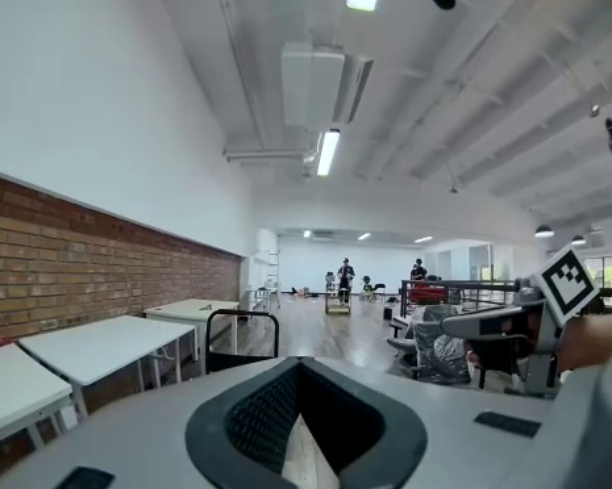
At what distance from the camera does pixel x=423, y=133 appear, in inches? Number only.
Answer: 117
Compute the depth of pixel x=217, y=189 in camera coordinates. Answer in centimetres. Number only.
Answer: 256
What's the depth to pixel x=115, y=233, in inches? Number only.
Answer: 41
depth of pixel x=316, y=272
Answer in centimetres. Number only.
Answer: 579
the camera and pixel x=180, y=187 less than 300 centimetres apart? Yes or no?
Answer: Yes
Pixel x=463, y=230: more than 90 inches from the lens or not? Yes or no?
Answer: Yes
